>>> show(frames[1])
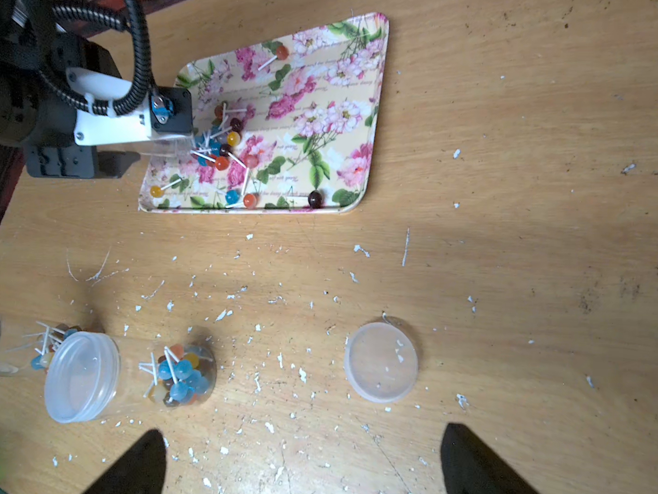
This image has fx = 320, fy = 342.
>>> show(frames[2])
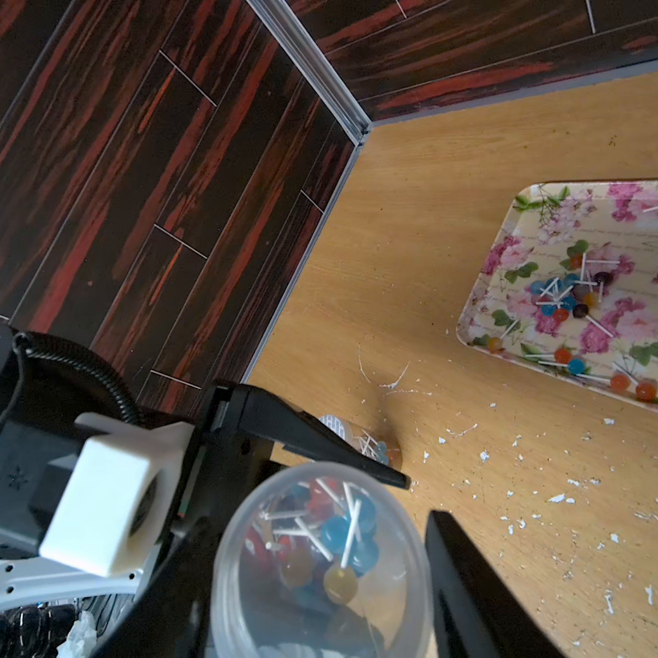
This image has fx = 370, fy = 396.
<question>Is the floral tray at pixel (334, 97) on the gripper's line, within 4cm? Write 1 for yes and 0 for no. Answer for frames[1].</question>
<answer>0</answer>
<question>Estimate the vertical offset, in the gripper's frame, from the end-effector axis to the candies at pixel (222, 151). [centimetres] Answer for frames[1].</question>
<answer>Looks like 3.4cm up.</answer>
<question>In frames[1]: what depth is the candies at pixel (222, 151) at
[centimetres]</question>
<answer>It's about 37.5cm away.</answer>
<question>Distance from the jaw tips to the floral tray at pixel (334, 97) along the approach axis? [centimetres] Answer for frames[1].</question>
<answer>30.9cm more.</answer>
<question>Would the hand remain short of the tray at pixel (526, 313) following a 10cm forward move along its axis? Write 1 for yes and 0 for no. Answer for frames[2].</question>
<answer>1</answer>
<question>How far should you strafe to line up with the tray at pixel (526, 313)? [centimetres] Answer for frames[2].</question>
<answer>My estimate is 24.1cm to the right.</answer>
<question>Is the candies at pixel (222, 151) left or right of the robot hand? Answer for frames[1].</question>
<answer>For the candies at pixel (222, 151), it's left.</answer>
